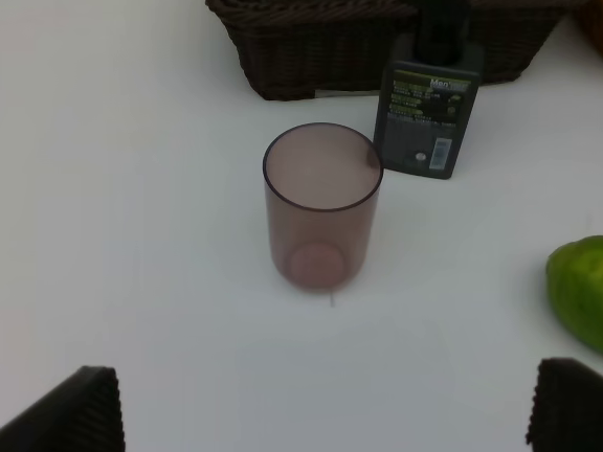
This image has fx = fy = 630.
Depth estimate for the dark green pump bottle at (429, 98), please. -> About 0.423 m.
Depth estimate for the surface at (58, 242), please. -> About 0.437 m.
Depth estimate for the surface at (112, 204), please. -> About 0.458 m.
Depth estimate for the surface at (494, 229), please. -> About 0.458 m.
